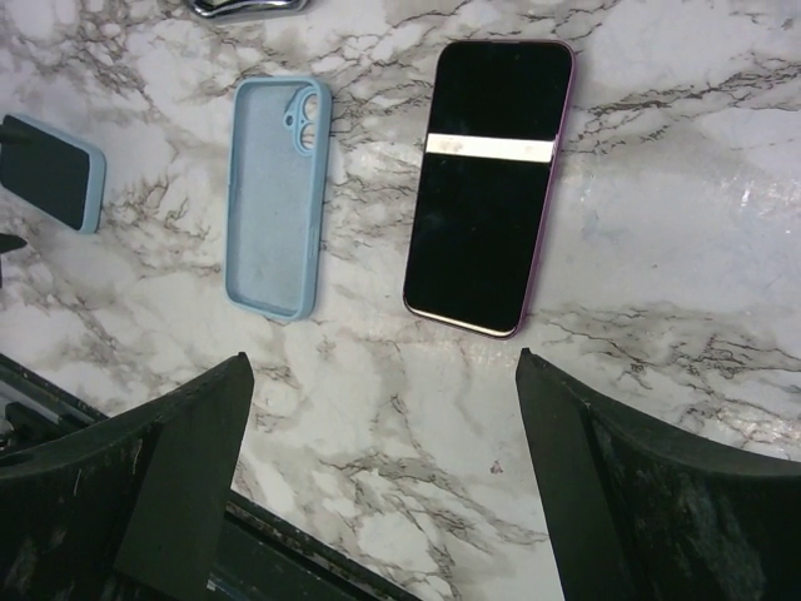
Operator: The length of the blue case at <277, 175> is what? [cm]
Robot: roughly 15.2 cm
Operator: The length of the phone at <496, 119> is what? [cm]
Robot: roughly 14.3 cm
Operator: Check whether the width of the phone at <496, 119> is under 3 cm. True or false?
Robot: false
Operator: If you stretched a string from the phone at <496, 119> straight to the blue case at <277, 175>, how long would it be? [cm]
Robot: roughly 15.0 cm
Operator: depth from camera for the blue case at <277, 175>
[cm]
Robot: roughly 32.0 cm
